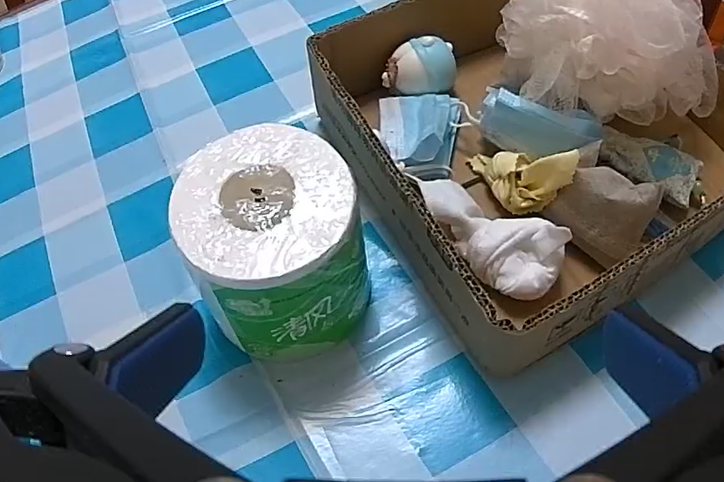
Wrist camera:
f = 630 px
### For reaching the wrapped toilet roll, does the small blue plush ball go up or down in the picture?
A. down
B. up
A.

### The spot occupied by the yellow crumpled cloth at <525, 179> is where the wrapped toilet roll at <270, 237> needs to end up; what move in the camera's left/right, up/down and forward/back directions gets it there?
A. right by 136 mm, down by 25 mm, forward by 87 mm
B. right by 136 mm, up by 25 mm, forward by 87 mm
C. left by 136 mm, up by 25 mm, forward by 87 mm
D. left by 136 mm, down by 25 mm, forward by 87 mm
B.

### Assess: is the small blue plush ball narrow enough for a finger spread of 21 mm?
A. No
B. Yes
A.

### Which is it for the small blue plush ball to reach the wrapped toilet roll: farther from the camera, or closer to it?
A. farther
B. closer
B.

